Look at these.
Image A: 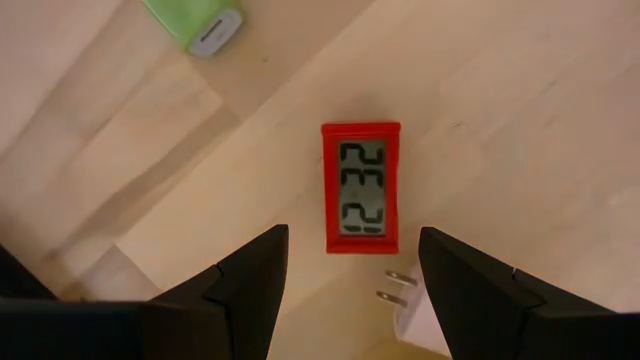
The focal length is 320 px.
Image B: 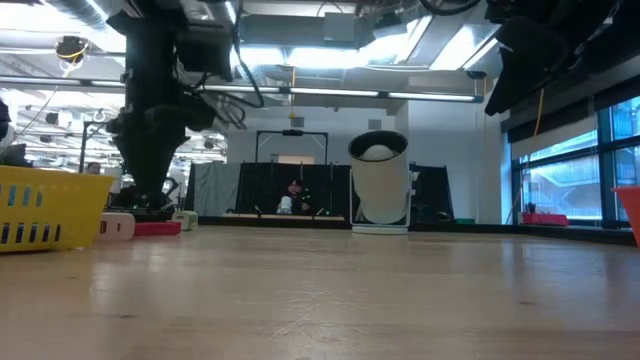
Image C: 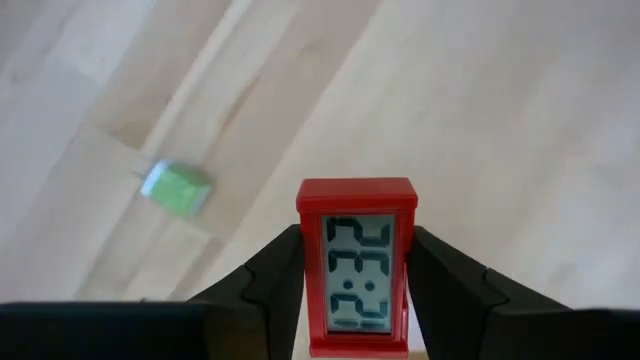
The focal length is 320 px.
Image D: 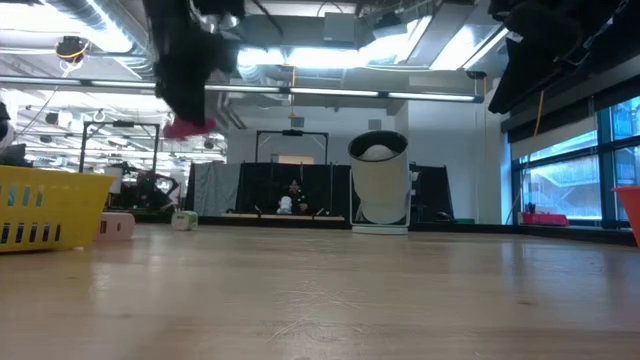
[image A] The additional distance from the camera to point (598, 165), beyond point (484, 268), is 7.9 centimeters.
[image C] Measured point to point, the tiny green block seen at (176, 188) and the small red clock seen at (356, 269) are 16.1 centimeters apart.
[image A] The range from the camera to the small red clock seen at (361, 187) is 15.2 centimeters.
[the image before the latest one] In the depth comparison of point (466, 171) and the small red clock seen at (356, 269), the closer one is the small red clock seen at (356, 269).
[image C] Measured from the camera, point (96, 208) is 24.2 centimeters away.
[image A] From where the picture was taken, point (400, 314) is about 15.6 centimeters away.
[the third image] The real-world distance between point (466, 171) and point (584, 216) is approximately 10.2 centimeters.
